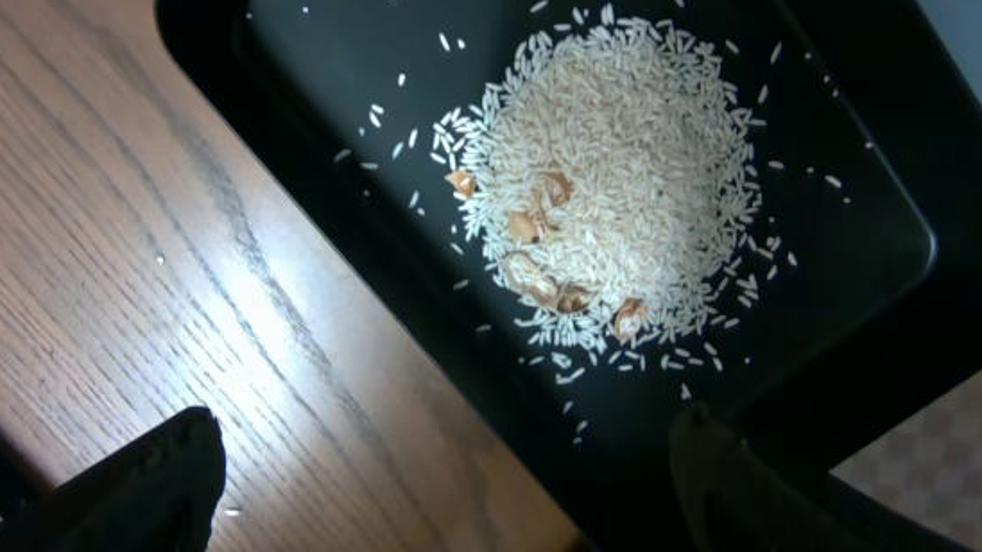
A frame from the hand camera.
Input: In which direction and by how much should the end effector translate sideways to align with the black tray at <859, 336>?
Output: 16.9 cm right
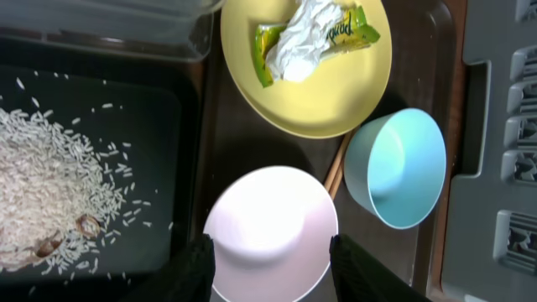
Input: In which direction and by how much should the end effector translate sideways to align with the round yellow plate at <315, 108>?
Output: 4.7 cm right
